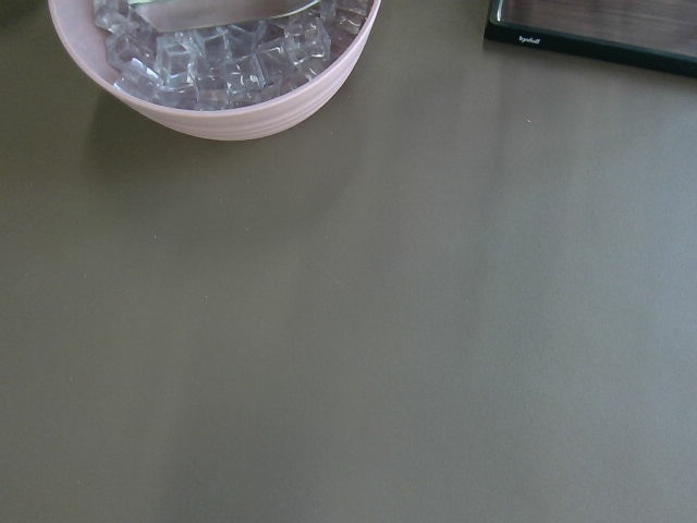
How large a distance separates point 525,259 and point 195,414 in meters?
0.245

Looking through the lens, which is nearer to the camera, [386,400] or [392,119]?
[386,400]

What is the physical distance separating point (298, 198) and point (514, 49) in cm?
20.5

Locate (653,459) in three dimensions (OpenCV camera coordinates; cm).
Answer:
(19.5, 12.8, 32.1)

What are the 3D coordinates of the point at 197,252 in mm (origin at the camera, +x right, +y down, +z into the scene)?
(-106, -5, 352)

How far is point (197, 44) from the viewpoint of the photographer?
1.069 feet

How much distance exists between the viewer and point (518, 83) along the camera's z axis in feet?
1.257

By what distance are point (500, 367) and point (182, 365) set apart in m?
0.211

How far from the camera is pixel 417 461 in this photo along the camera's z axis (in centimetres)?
32.1

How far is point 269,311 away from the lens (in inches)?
13.49

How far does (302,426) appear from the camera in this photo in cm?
32.5

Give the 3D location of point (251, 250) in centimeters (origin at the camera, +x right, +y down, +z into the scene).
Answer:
(-6.9, -0.7, 35.2)

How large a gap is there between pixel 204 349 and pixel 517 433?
0.212 meters

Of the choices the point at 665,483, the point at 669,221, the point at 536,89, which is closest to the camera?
the point at 665,483

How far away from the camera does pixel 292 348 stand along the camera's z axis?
1.105ft

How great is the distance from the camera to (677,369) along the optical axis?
33.4 centimetres

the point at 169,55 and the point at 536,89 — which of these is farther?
the point at 536,89

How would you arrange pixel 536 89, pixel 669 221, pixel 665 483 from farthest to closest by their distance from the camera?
pixel 536 89, pixel 669 221, pixel 665 483

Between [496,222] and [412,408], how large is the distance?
5.56 inches

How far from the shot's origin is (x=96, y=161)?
36.7 centimetres

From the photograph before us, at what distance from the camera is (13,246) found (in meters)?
0.352

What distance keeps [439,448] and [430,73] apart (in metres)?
0.270

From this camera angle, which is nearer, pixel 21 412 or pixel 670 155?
pixel 21 412
